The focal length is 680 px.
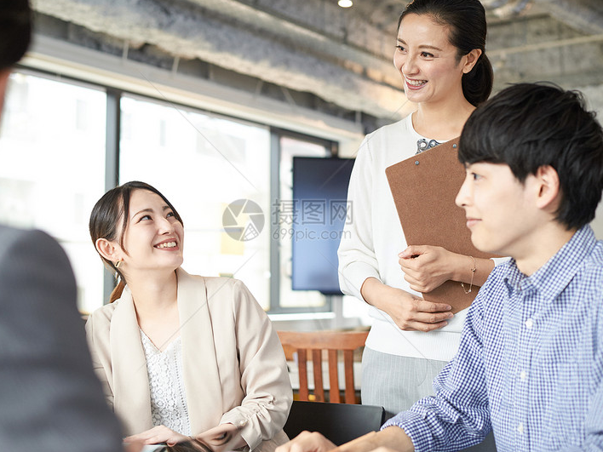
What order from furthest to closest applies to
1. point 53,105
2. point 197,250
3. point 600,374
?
point 53,105 → point 197,250 → point 600,374

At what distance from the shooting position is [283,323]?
3102 mm

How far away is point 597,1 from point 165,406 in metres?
4.81

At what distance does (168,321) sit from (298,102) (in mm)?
3616

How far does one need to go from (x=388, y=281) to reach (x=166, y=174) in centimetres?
70

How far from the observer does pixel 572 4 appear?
4.76m

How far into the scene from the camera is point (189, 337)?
63.0 inches

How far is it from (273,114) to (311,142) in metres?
0.40

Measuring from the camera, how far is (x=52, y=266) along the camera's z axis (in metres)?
0.38

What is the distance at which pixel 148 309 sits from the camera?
5.67 feet

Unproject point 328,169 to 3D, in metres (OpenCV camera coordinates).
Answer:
(0.09, -0.20, 2.41)

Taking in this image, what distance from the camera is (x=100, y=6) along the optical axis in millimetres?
3266

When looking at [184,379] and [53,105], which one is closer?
[184,379]

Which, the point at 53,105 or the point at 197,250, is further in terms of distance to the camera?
the point at 53,105

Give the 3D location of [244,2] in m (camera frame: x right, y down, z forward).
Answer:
(-0.32, -1.26, 3.83)

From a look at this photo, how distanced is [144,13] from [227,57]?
73 cm

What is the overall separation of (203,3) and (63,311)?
3.66 m

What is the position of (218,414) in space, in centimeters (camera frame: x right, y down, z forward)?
(-19, 43, 156)

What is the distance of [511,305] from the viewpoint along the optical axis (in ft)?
3.27

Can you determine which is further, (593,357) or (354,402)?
(354,402)

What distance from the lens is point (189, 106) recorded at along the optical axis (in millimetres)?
1891

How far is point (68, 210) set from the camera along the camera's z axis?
3484 mm

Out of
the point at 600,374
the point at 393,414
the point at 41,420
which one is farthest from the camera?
the point at 393,414
